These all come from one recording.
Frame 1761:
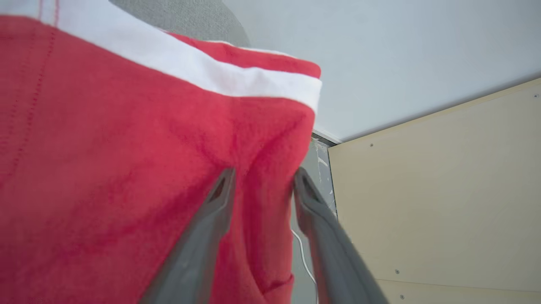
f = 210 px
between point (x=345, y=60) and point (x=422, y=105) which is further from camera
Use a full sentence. From the camera's viewpoint, the farther of point (x=345, y=60) and point (x=422, y=105) is point (x=422, y=105).
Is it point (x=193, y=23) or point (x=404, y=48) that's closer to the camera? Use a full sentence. Of point (x=193, y=23) and point (x=404, y=48), the camera is closer to point (x=193, y=23).
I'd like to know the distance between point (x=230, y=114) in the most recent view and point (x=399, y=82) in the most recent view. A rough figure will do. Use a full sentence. Taking depth into account, point (x=230, y=114) in the most recent view and point (x=399, y=82) in the most recent view are 614 millimeters apart.
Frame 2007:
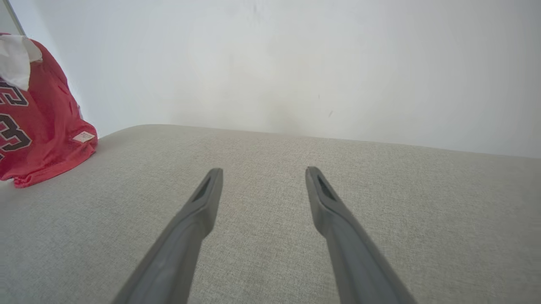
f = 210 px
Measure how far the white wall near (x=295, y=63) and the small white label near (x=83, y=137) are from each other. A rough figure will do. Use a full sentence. The vector from the white wall near (x=295, y=63) to the small white label near (x=83, y=137) has a length of 492 millimeters.
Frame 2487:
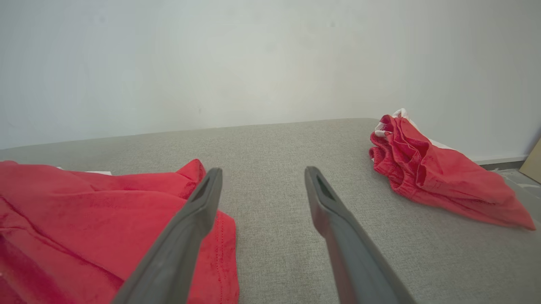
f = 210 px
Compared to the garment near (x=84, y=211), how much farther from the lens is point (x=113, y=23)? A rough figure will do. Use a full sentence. The difference in camera distance, point (x=113, y=23) minus the garment near (x=84, y=211), is 296 millimeters.
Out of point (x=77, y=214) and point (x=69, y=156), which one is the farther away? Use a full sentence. Of point (x=77, y=214) and point (x=69, y=156), the camera is farther from point (x=69, y=156).
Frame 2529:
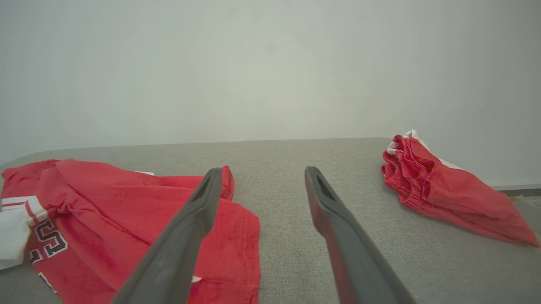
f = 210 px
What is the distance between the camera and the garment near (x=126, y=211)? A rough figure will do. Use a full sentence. The range from the camera to the garment near (x=126, y=211) is 219 millimeters.
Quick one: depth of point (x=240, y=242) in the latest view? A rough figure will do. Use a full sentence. The estimated depth of point (x=240, y=242) in the latest view from the camera is 223 millimeters.
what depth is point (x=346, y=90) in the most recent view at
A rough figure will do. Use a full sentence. Point (x=346, y=90) in the most recent view sits 609 millimeters from the camera.
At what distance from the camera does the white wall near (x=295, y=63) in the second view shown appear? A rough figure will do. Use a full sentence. In camera coordinates, the white wall near (x=295, y=63) in the second view shown has a depth of 492 millimeters.
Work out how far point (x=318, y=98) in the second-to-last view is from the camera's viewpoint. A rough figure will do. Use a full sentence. The range from the camera to point (x=318, y=98) in the second-to-last view is 606 millimeters.
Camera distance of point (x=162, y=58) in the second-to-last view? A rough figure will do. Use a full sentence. From the lens, point (x=162, y=58) in the second-to-last view is about 522 millimeters away.
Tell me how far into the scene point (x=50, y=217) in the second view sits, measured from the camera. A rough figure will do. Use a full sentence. In camera coordinates, point (x=50, y=217) in the second view has a depth of 257 millimeters.
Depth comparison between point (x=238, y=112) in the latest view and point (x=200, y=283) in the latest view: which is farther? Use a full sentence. From the camera's viewpoint, the farther of point (x=238, y=112) in the latest view and point (x=200, y=283) in the latest view is point (x=238, y=112) in the latest view.
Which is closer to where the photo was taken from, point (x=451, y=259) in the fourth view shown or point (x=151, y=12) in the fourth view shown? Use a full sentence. Comparing how far point (x=451, y=259) in the fourth view shown and point (x=151, y=12) in the fourth view shown are from the camera, the nearer is point (x=451, y=259) in the fourth view shown.
